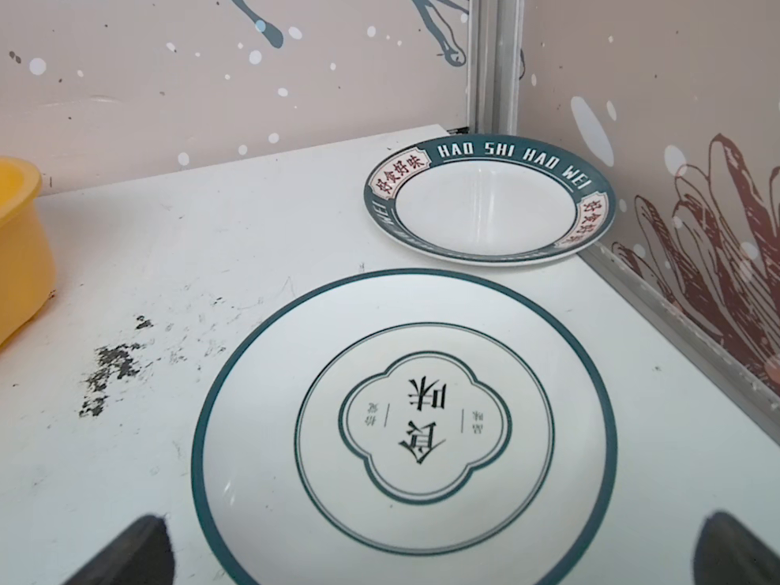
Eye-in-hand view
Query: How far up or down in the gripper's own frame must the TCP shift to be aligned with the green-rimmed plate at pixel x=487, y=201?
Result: 75 mm down.
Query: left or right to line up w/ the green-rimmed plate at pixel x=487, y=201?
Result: Right.
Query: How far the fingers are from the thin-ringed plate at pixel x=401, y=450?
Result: 151 mm.
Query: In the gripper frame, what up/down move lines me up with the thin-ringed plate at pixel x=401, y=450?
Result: 101 mm down.
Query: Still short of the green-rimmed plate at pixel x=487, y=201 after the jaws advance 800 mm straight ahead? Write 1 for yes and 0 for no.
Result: 0
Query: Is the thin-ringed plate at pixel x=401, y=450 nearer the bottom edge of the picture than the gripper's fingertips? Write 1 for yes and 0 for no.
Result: 0.
